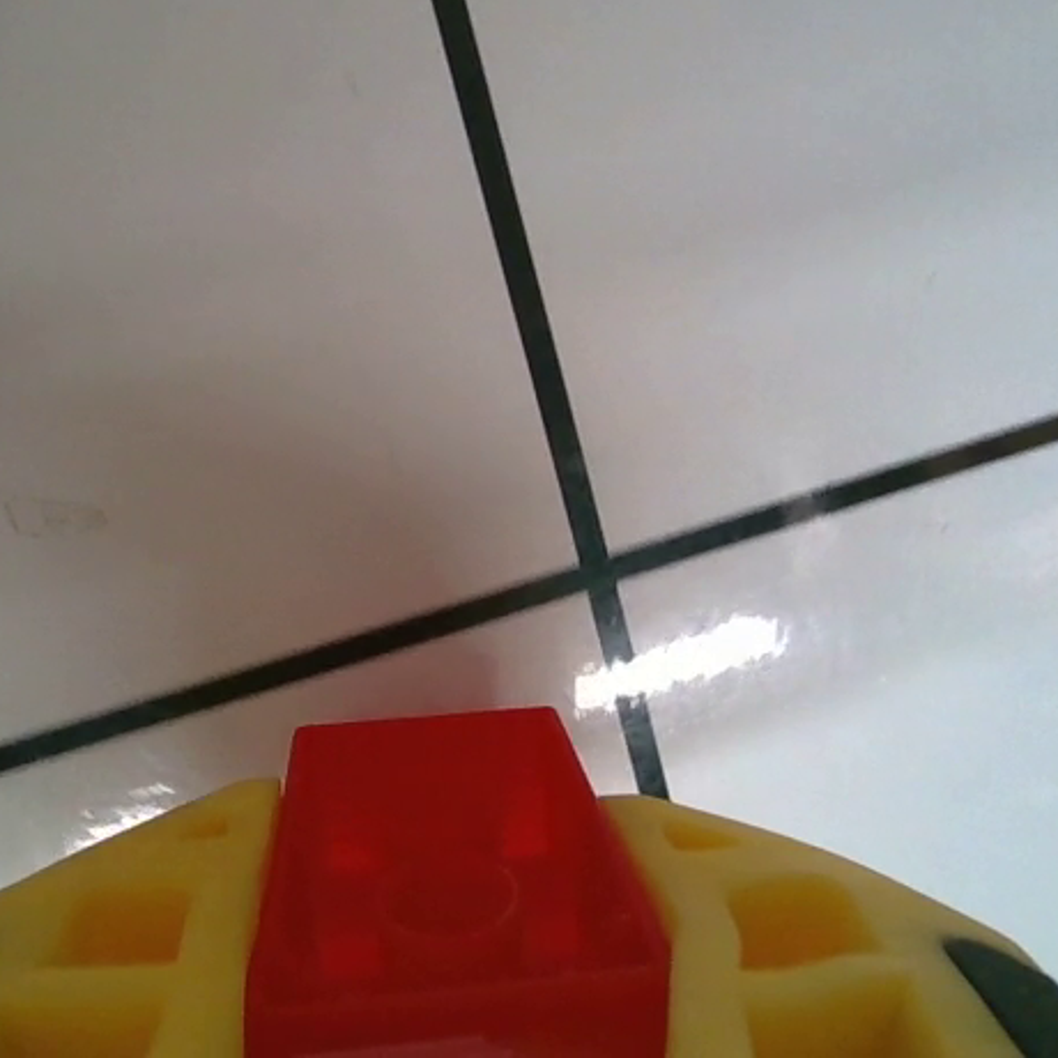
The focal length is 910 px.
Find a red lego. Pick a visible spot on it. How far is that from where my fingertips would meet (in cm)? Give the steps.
Where the fingertips would meet: at (434, 842), depth ≈ 9.4 cm
Red lego: at (440, 884), depth ≈ 7.3 cm
Forward = object depth − fingertip depth = 7.3 − 9.4 = -2.1 cm
Right of the fingertips ≈ 0.0 cm
Down from the fingertips ≈ -0.4 cm
Total distance = √(forward² + right² + down²) = √((-2.1)² + 0.0² + (-0.4)²) = 2.1 cm
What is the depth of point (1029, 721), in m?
0.13
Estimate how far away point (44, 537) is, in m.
0.11
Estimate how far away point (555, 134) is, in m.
0.11
